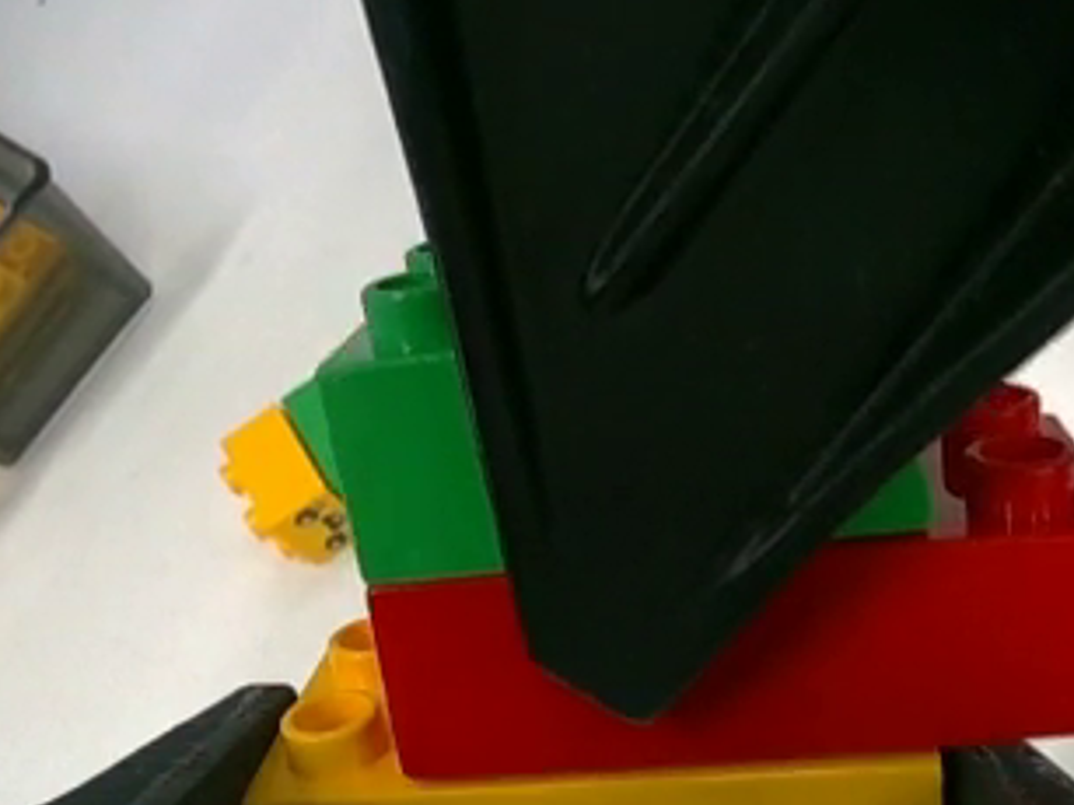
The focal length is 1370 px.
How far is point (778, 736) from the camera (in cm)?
11.6
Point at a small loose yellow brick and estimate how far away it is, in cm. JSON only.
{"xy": [274, 484], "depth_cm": 35.9}
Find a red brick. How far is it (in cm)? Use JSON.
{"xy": [862, 638], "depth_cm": 11.2}
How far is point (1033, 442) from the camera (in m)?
0.117
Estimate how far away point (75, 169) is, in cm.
44.8
